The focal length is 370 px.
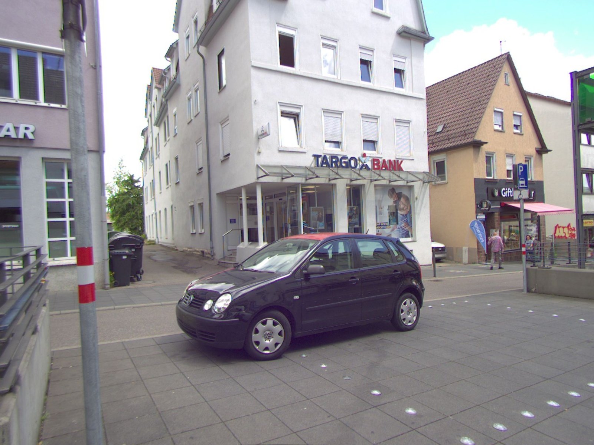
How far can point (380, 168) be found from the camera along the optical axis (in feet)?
54.2

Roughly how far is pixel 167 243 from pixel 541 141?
2883 centimetres

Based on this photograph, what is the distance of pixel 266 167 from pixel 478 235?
13073 millimetres

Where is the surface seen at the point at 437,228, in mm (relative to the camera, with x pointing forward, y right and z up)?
(22146, 8313, -373)

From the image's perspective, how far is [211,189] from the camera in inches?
663

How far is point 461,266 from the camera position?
17109 mm

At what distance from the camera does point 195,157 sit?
62.3ft

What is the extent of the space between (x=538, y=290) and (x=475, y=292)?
177 cm

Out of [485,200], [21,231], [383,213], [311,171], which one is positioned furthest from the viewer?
[485,200]

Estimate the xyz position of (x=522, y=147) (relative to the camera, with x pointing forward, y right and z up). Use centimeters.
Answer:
(2317, 1386, 446)

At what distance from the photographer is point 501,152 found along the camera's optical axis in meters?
21.8

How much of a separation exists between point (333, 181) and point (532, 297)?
8373 mm

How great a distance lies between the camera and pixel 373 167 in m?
16.1

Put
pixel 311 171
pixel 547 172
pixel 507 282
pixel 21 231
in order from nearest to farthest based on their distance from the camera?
pixel 21 231 < pixel 507 282 < pixel 311 171 < pixel 547 172

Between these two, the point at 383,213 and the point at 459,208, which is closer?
the point at 383,213

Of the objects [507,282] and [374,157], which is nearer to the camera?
[507,282]

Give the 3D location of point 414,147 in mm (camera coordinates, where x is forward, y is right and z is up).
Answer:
(17741, 5603, 3458)

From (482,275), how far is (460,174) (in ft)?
28.6

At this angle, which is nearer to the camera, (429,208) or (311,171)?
(311,171)

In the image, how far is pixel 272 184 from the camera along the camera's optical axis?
1557cm

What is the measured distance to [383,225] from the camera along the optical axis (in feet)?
54.8

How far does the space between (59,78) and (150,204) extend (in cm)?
3713

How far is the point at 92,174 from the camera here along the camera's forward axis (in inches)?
408
